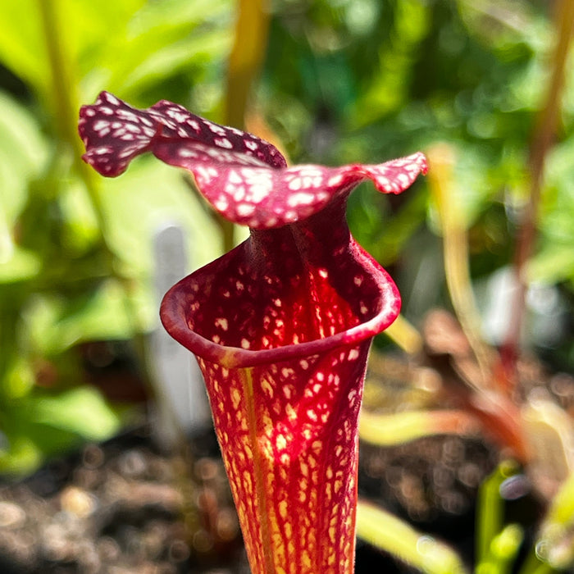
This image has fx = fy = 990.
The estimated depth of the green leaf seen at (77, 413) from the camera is 0.252 meters.
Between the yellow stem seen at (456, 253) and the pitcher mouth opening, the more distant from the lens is the yellow stem.
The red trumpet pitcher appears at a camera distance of 0.166 meters.
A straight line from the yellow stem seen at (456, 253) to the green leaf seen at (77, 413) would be 0.112 meters long.
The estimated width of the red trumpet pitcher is 0.034 meters.
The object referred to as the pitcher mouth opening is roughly 0.034 meters long.
